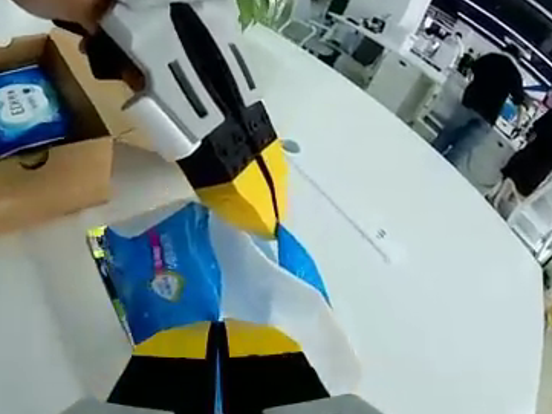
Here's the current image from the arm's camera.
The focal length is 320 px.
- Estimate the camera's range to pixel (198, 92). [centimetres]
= 12.1
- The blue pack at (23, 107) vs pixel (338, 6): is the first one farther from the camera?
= No.
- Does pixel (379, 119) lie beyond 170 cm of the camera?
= No.
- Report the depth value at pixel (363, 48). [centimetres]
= 419.2
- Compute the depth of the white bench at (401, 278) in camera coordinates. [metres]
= 0.430
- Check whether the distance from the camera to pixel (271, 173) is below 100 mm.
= No.
